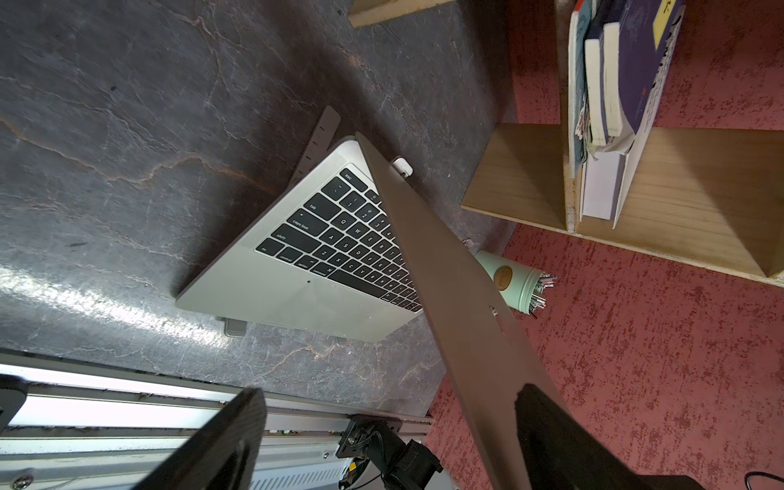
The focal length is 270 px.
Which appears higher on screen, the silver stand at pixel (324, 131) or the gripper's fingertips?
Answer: the silver stand at pixel (324, 131)
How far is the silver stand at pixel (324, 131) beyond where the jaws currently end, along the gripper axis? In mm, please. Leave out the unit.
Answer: 258
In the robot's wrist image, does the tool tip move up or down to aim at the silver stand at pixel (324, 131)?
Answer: up
